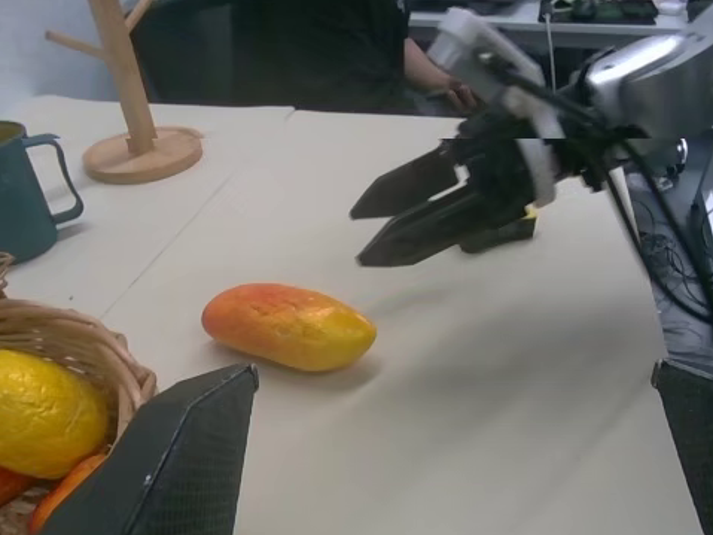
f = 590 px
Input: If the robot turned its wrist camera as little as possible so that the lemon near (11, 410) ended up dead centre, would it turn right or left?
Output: left
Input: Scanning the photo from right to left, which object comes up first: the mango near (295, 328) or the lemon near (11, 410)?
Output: the mango
